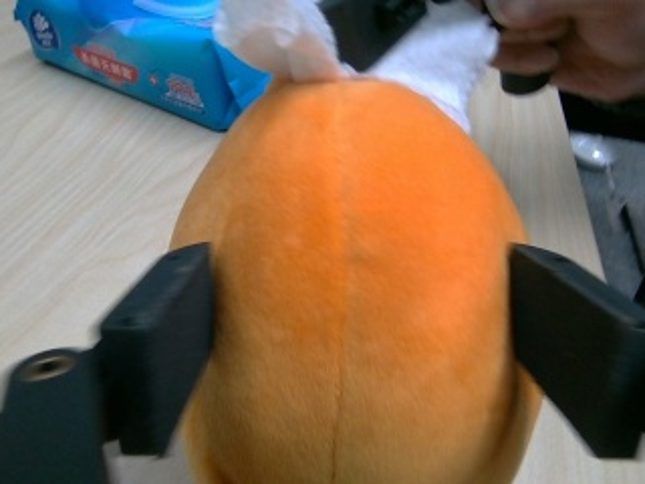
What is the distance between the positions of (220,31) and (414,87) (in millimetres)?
61

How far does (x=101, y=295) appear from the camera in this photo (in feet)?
0.664

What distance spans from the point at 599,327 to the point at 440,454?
0.107ft

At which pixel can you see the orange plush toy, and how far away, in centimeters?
(347,281), 7.7 centimeters

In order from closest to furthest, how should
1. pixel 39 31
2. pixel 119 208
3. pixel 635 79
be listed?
pixel 635 79 → pixel 119 208 → pixel 39 31

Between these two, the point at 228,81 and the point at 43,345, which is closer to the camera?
the point at 43,345

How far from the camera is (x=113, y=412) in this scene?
62 millimetres

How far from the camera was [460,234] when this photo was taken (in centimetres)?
8.4

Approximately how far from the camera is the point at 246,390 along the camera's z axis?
7.8 cm

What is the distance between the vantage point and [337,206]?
0.081m

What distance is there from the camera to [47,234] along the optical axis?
22.5 centimetres

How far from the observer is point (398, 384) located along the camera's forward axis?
0.073 metres

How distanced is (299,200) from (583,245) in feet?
0.749

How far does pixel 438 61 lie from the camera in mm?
141

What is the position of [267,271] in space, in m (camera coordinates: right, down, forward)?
(-0.010, 0.005, 0.081)

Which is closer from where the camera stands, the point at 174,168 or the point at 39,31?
the point at 174,168

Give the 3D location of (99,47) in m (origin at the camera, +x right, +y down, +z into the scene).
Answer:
(-0.152, -0.133, 0.297)

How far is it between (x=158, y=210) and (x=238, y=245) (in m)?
0.176
